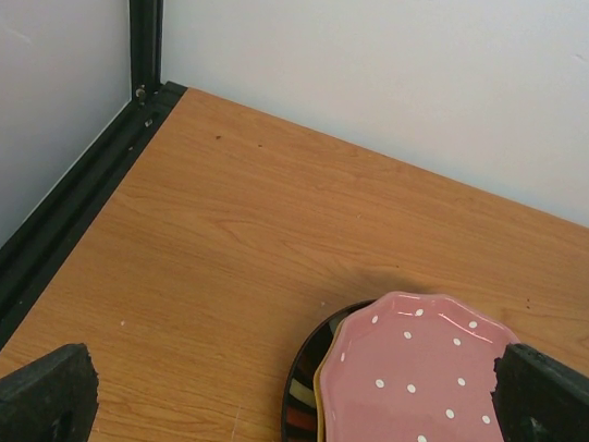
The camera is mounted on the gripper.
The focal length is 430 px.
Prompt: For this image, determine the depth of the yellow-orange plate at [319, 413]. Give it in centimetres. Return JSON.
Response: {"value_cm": 29.4}

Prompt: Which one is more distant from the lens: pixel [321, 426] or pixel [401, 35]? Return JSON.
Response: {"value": "pixel [401, 35]"}

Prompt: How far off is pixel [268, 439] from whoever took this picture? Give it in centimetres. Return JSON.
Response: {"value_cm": 31.3}

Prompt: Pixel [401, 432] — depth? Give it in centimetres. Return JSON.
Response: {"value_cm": 29.7}

